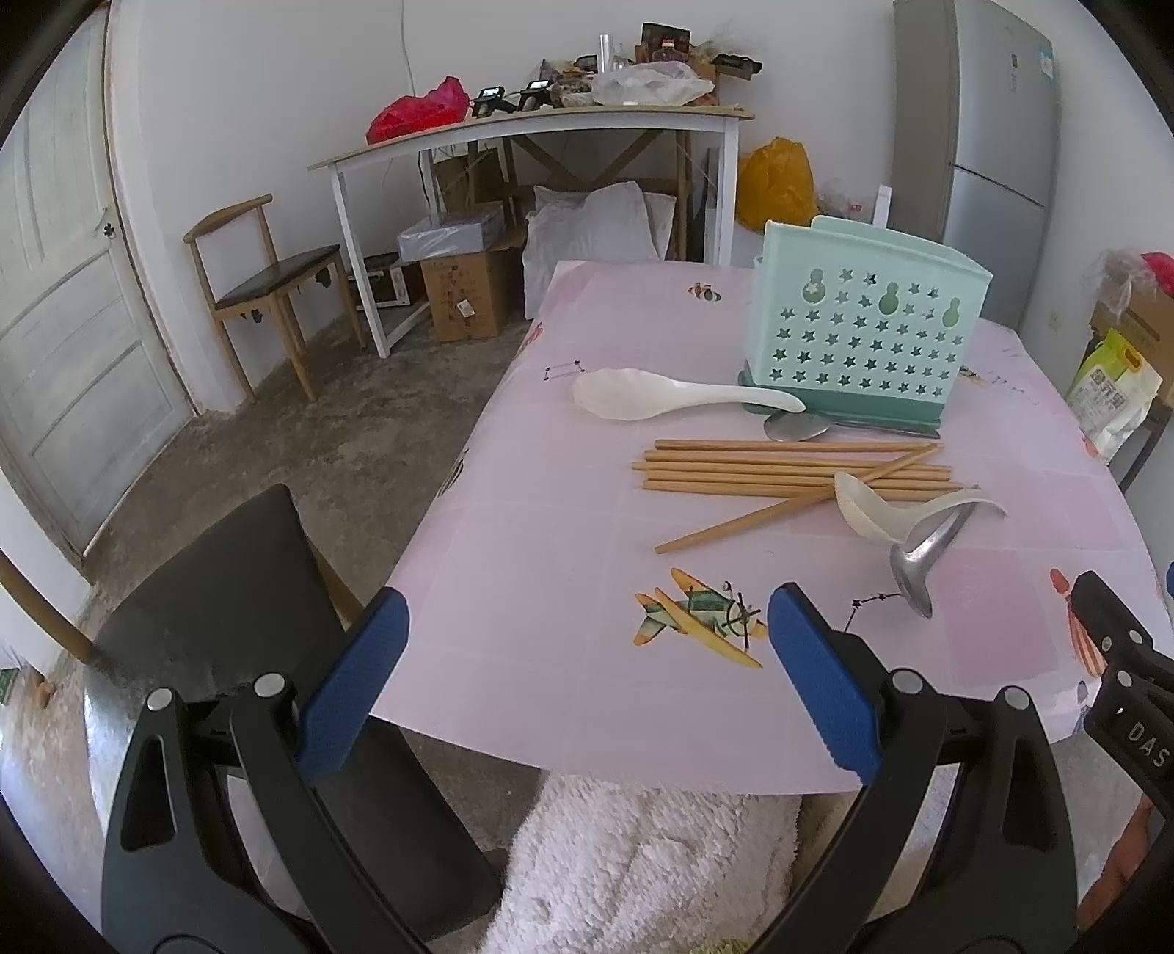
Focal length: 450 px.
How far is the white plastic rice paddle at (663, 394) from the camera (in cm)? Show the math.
Actual size: about 16.3 cm
Edge pixels: (572, 394), (789, 394)
Size in pixels = 789 - 572 = 217 px
Distance from the camera = focal length * actual size / size in pixels = 450 * 16.3 / 217 = 33.8 cm
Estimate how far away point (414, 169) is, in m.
1.63
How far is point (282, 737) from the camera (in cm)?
4.9
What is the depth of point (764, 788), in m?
0.14
